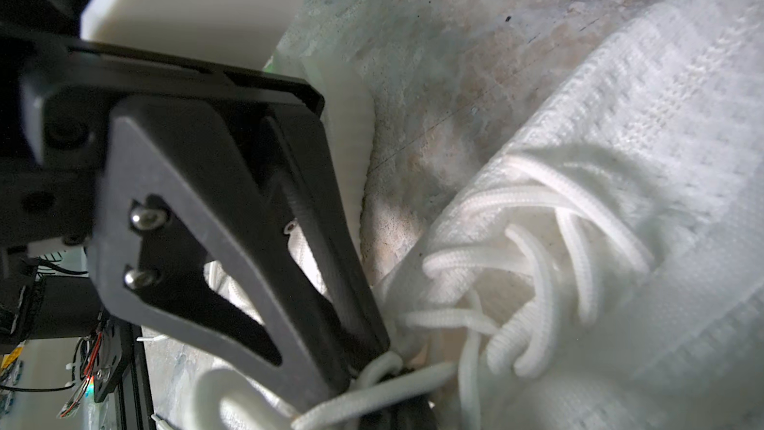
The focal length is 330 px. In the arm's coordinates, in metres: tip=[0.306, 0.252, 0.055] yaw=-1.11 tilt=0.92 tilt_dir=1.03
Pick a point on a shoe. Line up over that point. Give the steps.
Shoe: at (681, 293)
Going straight down, the gripper lands at: (393, 388)
Gap right in the image: about 0.071 m
Gap up in the image: about 0.025 m
Image right, in the arm's axes = (cos(yaw), sin(yaw)) = (cos(-1.11), sin(-1.11)) = (0.445, -0.896)
Image up, in the arm's axes = (-sin(yaw), cos(yaw)) = (0.896, 0.445)
Move = gap right * image right + gap up * image up = 0.071 * (0.445, -0.896) + 0.025 * (0.896, 0.445) = (0.054, -0.052) m
Target = tip + move = (0.306, 0.252) + (0.054, -0.052) = (0.360, 0.200) m
Length of the move = sqrt(0.054^2 + (-0.052)^2) = 0.075 m
Lined up before the move (within 0.02 m)? 0.075 >= 0.02, so no
